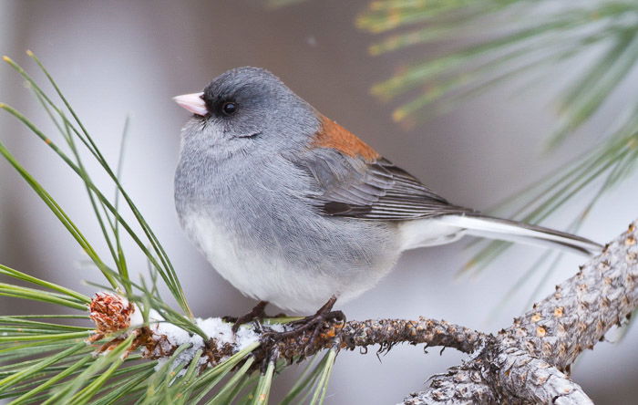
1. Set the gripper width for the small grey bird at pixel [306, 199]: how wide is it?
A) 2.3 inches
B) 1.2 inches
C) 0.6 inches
A
